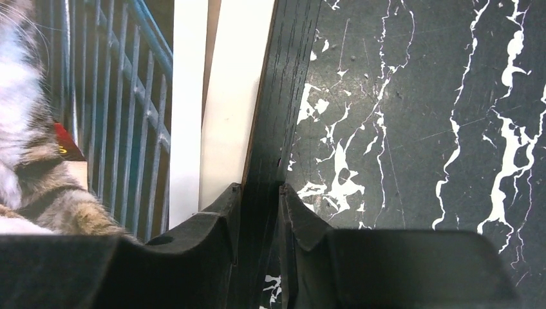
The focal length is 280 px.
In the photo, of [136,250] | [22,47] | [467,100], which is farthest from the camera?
[467,100]

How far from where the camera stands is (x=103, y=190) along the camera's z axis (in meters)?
0.15

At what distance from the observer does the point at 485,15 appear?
145mm

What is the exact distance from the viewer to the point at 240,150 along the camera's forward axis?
5.91 inches

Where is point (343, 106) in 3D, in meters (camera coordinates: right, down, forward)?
(0.038, -0.027, 0.151)

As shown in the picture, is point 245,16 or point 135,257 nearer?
point 135,257

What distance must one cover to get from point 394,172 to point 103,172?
160mm

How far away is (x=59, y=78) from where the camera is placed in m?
0.14

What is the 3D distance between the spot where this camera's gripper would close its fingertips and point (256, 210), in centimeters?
1.5

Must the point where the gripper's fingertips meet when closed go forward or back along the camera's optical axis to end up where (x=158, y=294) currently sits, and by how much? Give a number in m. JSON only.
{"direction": "back", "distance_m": 0.100}

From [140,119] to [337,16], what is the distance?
0.375 ft

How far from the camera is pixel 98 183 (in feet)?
0.49

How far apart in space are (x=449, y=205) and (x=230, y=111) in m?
0.14

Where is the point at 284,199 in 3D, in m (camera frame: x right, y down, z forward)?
(0.005, 0.018, 0.119)

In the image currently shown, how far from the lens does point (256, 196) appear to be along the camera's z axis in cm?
15.6

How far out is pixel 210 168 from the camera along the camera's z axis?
0.496 feet

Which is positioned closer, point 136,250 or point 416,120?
point 136,250

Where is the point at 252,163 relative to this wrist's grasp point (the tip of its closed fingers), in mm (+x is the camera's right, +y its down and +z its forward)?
(-4, -14, 3)

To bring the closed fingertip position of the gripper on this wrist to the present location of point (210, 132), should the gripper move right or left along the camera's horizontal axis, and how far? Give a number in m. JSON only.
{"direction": "left", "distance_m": 0.025}

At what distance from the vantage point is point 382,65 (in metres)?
0.15

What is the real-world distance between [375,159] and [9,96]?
0.19 metres

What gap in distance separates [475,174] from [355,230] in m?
0.17

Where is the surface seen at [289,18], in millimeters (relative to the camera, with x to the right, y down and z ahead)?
(8, -69, 139)

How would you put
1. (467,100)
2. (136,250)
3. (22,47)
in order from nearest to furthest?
(136,250)
(22,47)
(467,100)

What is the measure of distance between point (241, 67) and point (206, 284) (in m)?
0.10

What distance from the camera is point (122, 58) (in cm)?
13.7

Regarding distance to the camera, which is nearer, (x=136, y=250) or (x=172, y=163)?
(x=136, y=250)
